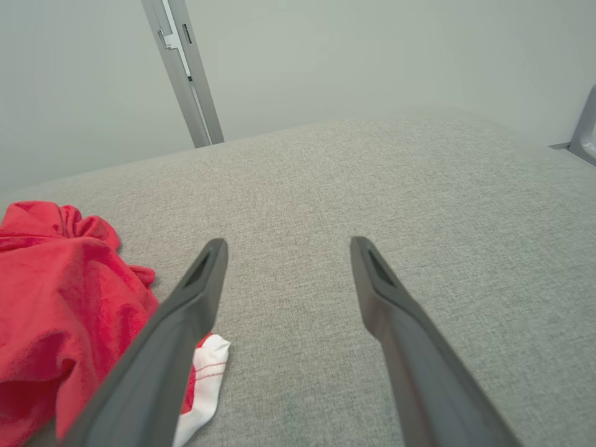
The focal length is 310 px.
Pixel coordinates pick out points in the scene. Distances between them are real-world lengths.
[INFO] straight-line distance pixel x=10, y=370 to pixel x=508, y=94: 99.1 cm.
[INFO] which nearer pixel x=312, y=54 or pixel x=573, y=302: Pixel x=573, y=302.
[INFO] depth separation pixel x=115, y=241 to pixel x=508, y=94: 52.5 cm.
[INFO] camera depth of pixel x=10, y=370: 10.5 cm.
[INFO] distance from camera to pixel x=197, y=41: 60.6 cm.
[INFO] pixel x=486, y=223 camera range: 23.8 cm.
